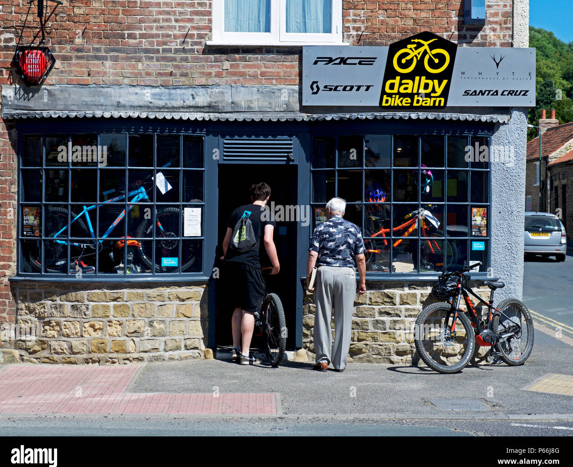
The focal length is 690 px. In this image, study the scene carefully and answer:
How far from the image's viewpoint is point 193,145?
8555 millimetres

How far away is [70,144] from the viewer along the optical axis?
8365mm

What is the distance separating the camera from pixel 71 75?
8.43m

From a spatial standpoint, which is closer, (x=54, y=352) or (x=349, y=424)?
(x=349, y=424)

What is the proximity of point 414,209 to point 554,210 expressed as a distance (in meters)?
40.7

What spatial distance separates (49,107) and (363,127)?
3.82 metres

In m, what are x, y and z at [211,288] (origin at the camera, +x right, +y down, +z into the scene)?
(-0.93, 0.68, 8.58)

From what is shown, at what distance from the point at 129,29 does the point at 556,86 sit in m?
73.0

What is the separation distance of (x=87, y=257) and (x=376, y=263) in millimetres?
3537

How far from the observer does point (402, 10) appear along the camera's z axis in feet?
28.3

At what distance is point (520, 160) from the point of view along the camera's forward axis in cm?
879

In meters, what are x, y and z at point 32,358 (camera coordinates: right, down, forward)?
(-3.07, 1.52, 8.37)

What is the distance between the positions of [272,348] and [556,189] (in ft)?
137

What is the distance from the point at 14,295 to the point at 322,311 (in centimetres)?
377

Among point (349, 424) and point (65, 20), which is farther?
point (65, 20)

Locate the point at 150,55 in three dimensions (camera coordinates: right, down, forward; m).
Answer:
(-1.66, -2.16, 8.45)

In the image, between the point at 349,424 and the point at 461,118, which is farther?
the point at 461,118

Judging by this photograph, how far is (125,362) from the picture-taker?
27.4 feet

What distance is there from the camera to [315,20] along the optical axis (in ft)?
28.6

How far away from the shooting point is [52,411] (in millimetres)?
6227
